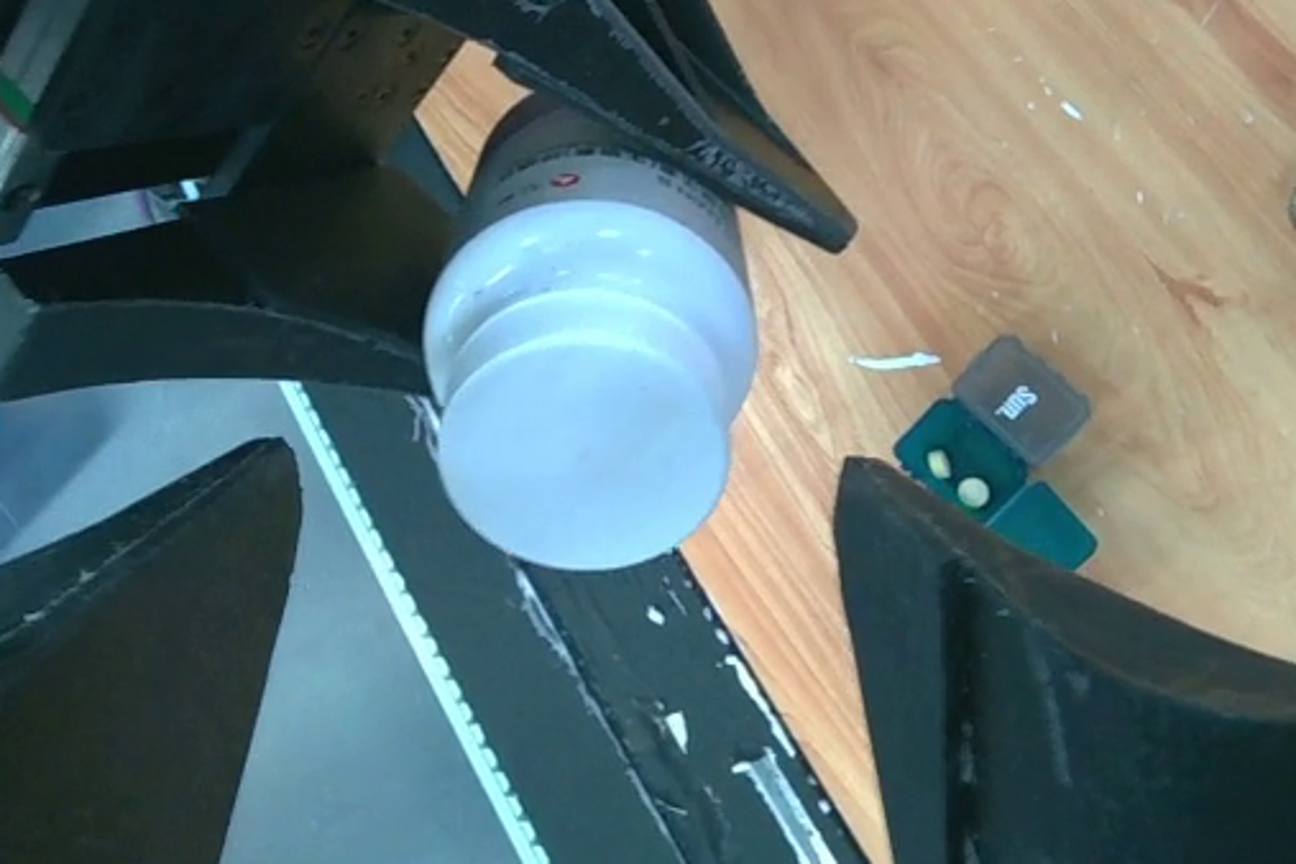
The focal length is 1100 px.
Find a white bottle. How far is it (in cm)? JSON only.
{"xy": [589, 338], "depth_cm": 13.6}
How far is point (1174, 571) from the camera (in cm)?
35.6
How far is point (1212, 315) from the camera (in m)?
0.356
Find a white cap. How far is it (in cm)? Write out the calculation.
Pixel: (581, 448)
Endpoints: (440, 430), (727, 430)
Size in pixels = 727 − 440 = 287 px
Real size ≈ 3.7 cm
Depth = focal length × real size ÷ size in pixels = 1100 × 3.7 ÷ 287 = 14.2 cm
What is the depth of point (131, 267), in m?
0.158
